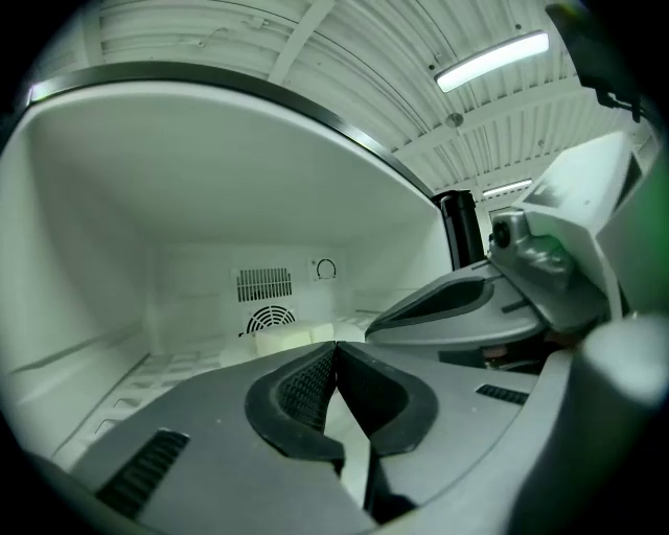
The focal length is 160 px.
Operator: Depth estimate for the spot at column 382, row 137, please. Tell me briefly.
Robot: Roughly 1.73 meters from the viewpoint.
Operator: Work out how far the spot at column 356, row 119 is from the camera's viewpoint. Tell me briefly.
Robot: 1.44 meters from the camera.
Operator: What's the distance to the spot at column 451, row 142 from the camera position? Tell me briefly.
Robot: Around 1.65 meters.
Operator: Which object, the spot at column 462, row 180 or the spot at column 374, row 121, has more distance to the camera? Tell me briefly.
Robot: The spot at column 462, row 180 is deeper.
